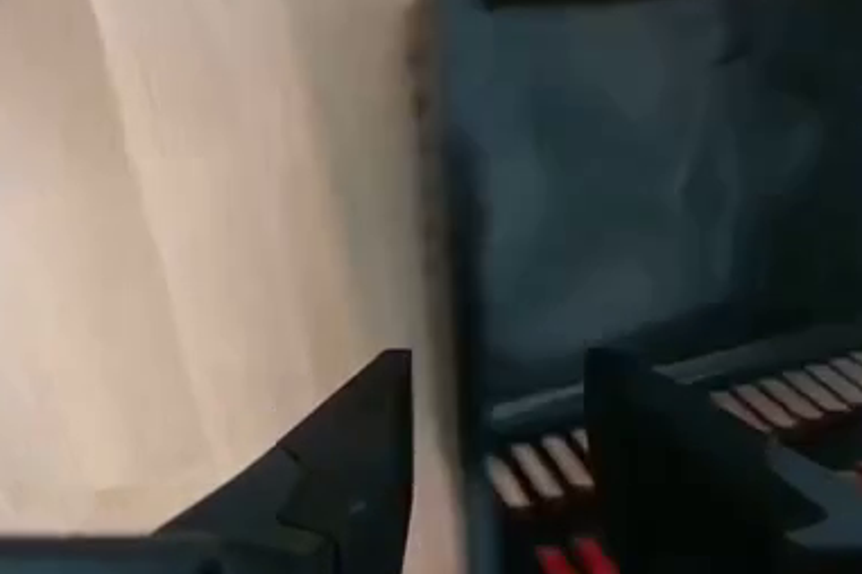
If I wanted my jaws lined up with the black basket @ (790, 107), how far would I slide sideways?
That's 153 mm right.
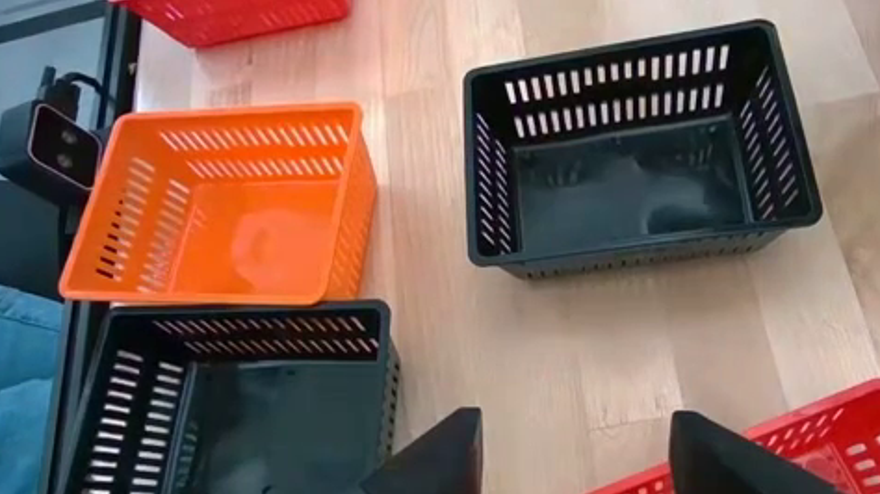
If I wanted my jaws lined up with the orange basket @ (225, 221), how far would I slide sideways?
That's 204 mm left.
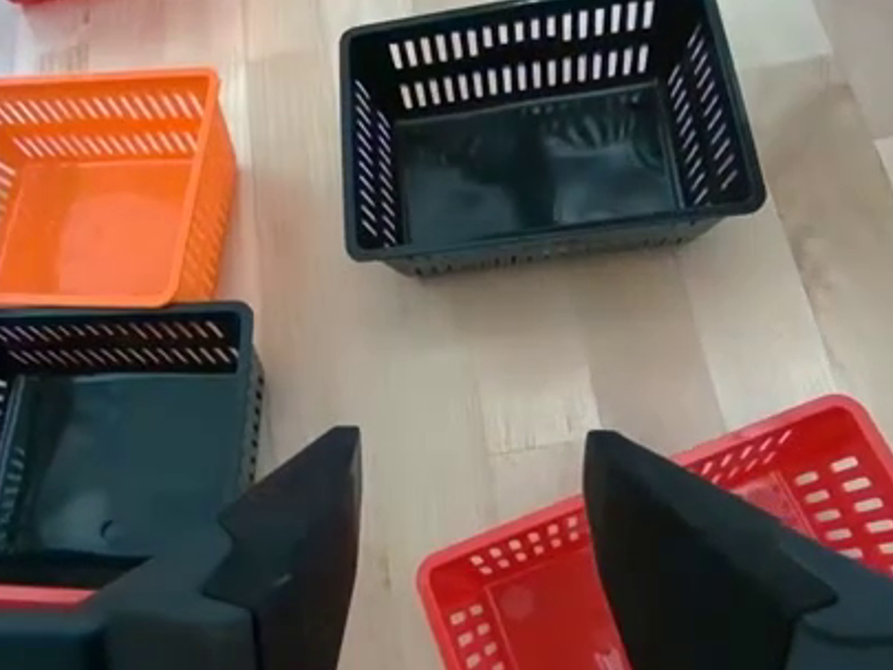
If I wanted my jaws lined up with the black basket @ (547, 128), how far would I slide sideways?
That's 56 mm right.
